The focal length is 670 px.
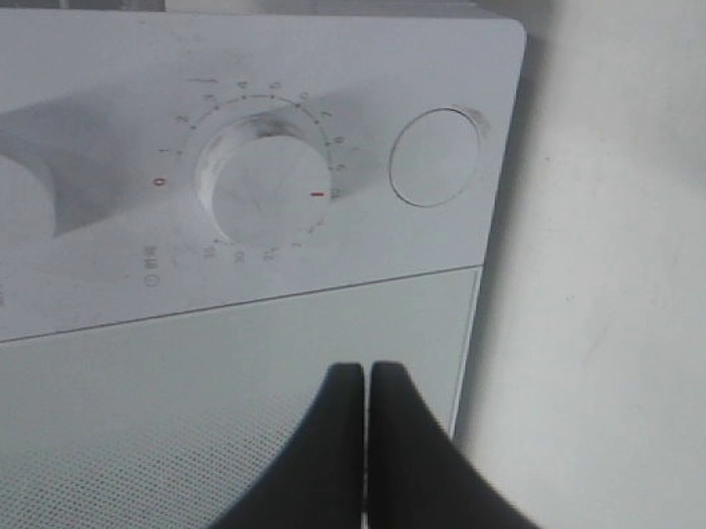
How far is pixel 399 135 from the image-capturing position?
218 mm

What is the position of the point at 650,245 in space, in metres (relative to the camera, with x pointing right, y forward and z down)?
(0.091, 0.205, -0.006)

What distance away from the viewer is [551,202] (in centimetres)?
24.5

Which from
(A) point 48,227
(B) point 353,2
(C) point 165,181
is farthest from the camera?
(B) point 353,2

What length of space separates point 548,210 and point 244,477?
0.154 m

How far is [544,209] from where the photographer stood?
248 millimetres

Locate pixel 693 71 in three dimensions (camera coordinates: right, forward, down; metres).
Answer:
(0.095, 0.185, -0.054)

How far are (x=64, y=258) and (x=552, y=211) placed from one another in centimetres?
16.5

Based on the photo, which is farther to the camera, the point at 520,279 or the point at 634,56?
the point at 520,279

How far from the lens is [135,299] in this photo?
0.208m

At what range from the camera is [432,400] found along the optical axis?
0.285m

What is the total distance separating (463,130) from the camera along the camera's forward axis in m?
0.227

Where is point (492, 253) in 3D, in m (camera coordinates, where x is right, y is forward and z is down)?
(0.059, 0.281, -0.005)

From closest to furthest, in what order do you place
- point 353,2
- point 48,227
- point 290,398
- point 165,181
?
point 48,227 → point 165,181 → point 353,2 → point 290,398

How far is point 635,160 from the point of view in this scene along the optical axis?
207 millimetres

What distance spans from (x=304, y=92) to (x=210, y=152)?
0.110 ft

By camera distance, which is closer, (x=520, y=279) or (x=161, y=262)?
(x=161, y=262)

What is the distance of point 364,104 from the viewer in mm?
208

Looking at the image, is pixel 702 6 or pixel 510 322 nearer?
pixel 702 6

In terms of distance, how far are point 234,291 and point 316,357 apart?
0.148ft

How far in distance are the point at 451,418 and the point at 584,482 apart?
6.6 cm

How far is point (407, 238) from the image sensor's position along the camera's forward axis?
0.785 feet

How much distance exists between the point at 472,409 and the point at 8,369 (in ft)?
0.640
